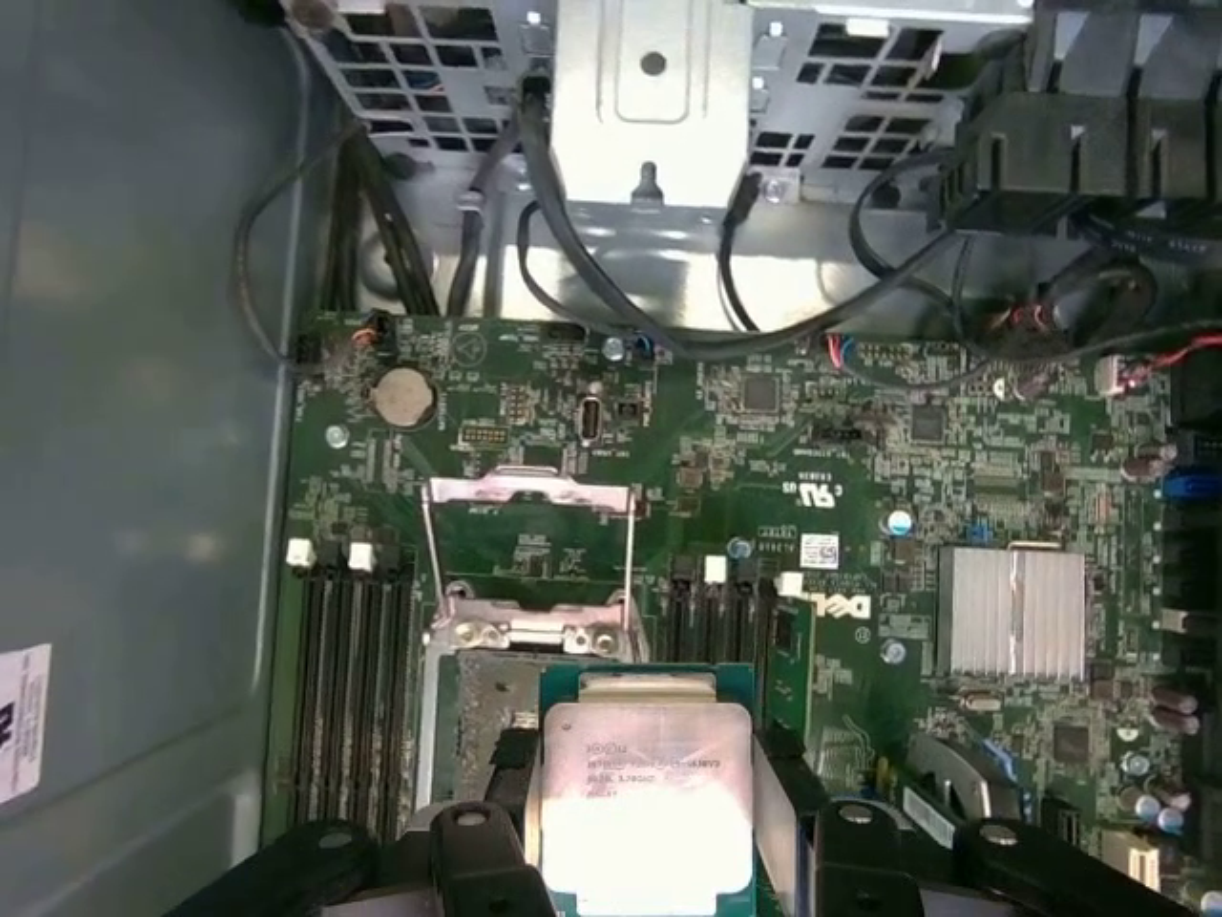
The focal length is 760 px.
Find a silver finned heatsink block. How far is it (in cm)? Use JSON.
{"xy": [1012, 606], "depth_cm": 24.7}
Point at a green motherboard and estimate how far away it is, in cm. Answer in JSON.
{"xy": [808, 491], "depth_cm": 26.0}
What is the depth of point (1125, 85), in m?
0.190
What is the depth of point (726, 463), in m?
0.261
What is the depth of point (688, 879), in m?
0.153
